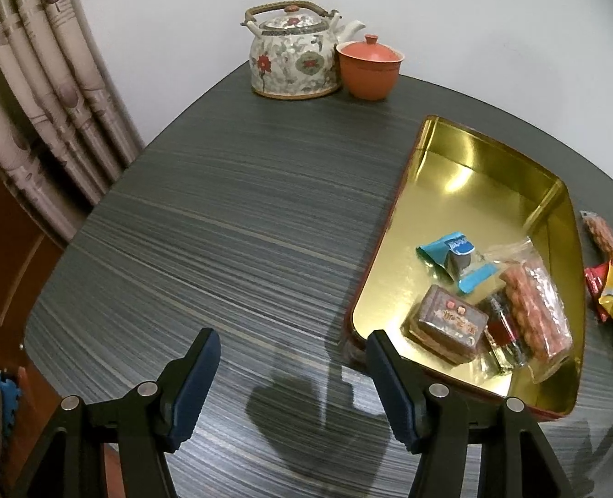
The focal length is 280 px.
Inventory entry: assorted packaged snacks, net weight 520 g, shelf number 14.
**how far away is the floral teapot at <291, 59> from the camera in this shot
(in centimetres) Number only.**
28.6

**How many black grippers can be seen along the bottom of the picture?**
There are two black grippers.

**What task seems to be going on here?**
Moving packaged snacks into or out of a tin

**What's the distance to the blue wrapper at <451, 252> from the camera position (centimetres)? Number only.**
18.1

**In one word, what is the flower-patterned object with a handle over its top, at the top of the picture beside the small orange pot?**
Teapot

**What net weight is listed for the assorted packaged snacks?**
The listed net weight is 520 g.

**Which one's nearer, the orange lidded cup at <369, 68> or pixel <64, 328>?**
pixel <64, 328>

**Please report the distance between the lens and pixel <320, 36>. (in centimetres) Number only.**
27.7

